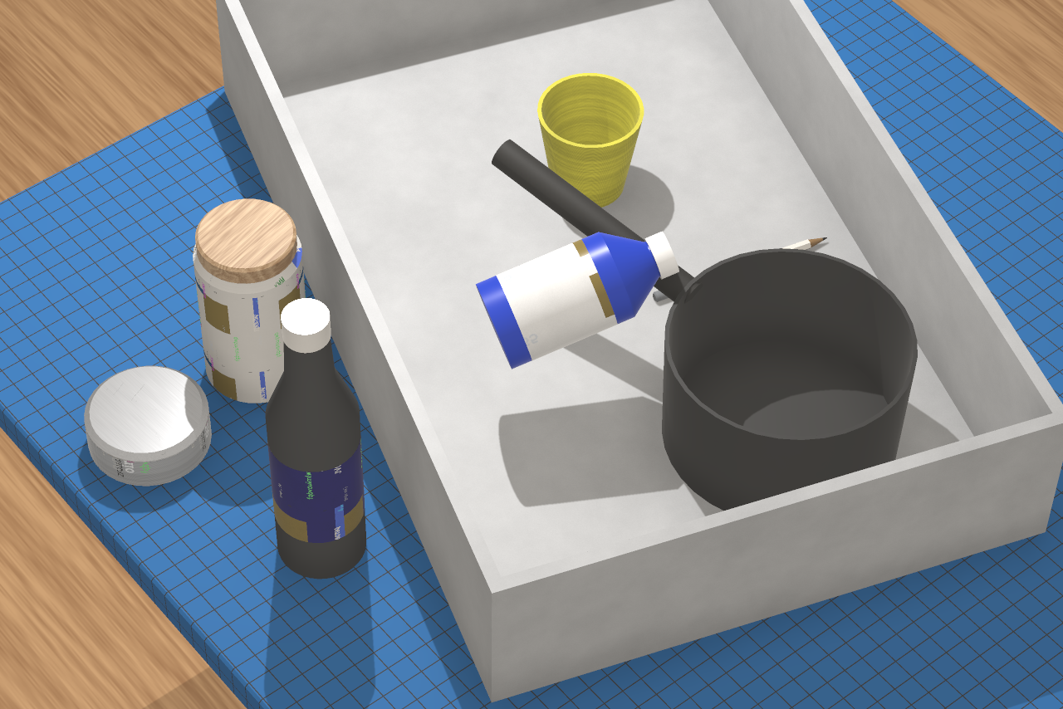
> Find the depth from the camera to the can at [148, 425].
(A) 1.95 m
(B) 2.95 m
A
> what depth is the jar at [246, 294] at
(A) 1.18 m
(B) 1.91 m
B
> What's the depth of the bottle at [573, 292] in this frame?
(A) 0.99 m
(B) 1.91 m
B
